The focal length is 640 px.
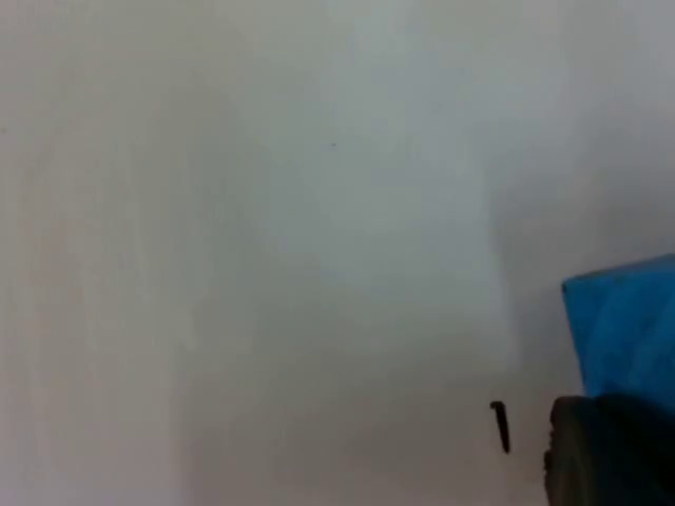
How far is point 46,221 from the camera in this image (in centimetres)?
12.2

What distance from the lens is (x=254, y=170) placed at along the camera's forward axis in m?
0.131

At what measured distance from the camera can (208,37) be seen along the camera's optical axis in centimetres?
13.2

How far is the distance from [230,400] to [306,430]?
1.6 centimetres

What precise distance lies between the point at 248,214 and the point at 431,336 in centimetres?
4.6

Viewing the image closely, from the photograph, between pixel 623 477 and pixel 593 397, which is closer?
pixel 623 477

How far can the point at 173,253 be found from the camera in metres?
0.126

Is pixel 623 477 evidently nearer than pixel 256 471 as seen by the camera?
Yes

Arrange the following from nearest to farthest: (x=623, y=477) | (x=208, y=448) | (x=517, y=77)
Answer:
(x=623, y=477)
(x=208, y=448)
(x=517, y=77)

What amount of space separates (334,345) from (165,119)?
0.056 m

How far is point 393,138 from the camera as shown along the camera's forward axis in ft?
0.454

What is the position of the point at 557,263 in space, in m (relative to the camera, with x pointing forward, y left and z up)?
(0.141, -0.047, 0.000)

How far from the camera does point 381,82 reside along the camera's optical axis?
0.139 metres

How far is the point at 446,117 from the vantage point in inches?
5.57

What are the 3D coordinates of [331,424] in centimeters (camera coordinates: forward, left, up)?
(12.9, 0.2, -3.2)

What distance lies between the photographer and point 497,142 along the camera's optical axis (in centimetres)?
14.4

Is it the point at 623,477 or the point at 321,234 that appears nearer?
the point at 623,477

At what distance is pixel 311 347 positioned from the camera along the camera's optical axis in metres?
0.130

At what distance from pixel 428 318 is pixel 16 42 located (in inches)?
3.82

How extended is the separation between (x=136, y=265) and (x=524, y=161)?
85mm

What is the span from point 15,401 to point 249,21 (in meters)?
0.086

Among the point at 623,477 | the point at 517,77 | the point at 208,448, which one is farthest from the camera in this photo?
the point at 517,77

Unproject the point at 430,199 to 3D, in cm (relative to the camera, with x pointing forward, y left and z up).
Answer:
(13.9, -1.9, 1.4)
